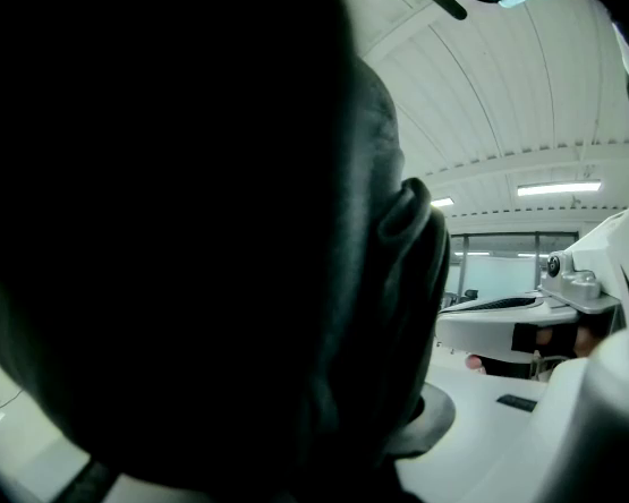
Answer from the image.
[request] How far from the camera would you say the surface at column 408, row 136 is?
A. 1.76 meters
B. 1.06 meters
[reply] A.
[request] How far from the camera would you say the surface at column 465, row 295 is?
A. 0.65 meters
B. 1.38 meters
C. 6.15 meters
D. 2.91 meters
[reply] D.
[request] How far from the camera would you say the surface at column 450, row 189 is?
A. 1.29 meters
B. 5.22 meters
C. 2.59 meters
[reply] C.
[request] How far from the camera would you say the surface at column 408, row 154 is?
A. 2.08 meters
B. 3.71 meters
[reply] A.
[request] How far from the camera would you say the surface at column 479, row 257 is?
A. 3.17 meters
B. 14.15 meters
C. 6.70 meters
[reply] A.
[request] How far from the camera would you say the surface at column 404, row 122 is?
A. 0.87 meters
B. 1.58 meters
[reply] B.
